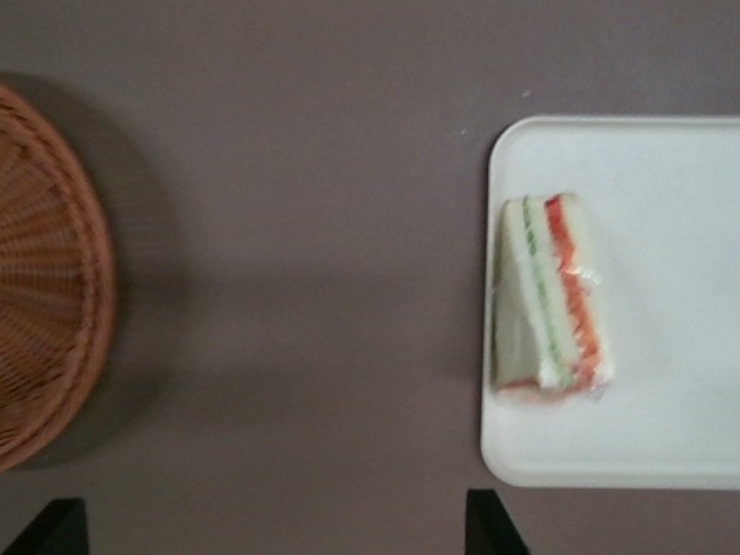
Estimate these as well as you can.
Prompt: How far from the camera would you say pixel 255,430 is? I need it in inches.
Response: 19 in

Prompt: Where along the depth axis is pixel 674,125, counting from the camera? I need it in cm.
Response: 44 cm

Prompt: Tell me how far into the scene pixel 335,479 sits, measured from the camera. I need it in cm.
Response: 49 cm

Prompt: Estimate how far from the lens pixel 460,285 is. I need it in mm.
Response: 467 mm

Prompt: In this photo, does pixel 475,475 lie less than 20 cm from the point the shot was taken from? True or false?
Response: false

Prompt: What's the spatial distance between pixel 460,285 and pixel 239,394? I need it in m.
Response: 0.18 m

